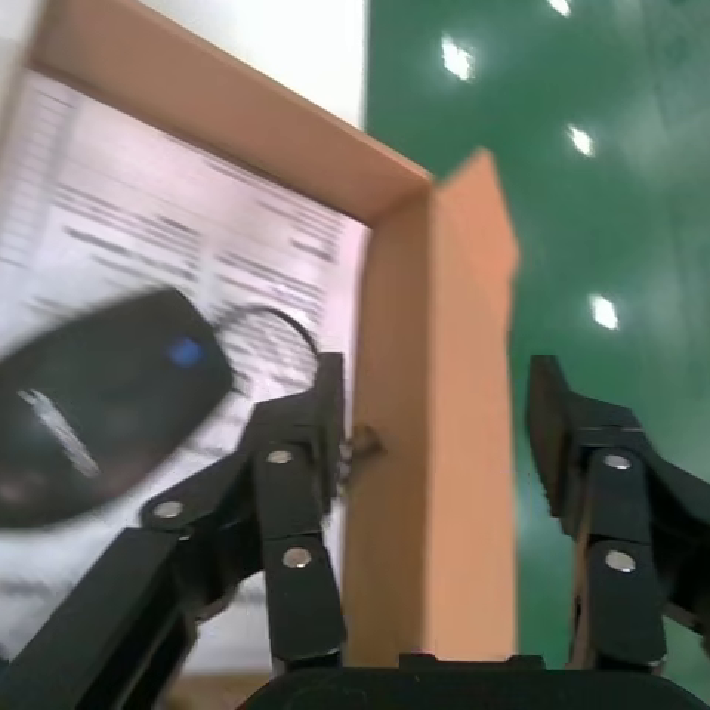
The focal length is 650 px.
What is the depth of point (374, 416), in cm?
29.2
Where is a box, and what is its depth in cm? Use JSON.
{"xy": [428, 568], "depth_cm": 25.5}
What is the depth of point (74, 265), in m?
0.24
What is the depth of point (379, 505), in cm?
27.7
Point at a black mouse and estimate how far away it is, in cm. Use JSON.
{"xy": [79, 413], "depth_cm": 20.7}
